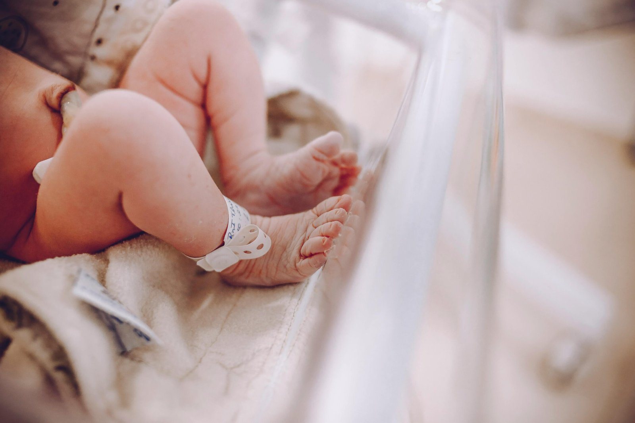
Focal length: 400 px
> Seen from the camera, which is farther off, the white fabric tag at <114, 314> or the white plastic clasp at <237, 249>? Answer in a sentence.
Between the white fabric tag at <114, 314> and the white plastic clasp at <237, 249>, the greater distance from the camera belongs to the white plastic clasp.
> 3.1 centimeters of clearance, enough for the white plastic clasp at <237, 249>? Write 1 for yes and 0 for no.
1
> how long the white plastic clasp at <237, 249> is? Answer in a sentence.
Judging from the image, the white plastic clasp at <237, 249> is about 4.0 centimeters long.
> Give the 3D distance separating the white plastic clasp at <237, 249> and the white fabric tag at <114, 314>. Answer in a sentence.
The 3D distance between the white plastic clasp at <237, 249> and the white fabric tag at <114, 314> comes to 6.7 centimeters.
